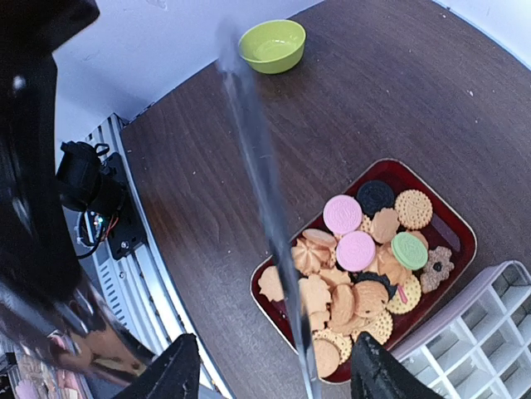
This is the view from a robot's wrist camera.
Depth of the red tray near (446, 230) from the viewer in inches? Tell me briefly. -> Maybe 11.3in.
how far in front of the tool tip is the tan cookie near (413, 207), along the approach
[inches] Tell me briefly. -> Approximately 8.2in.
left or right for the red tray
Tell me briefly. -> Right, as far as I can tell.
side-to-side offset of the tan cookie near (413, 207) from fingertips
[inches] Tell me briefly. -> Should be 6.5in right.
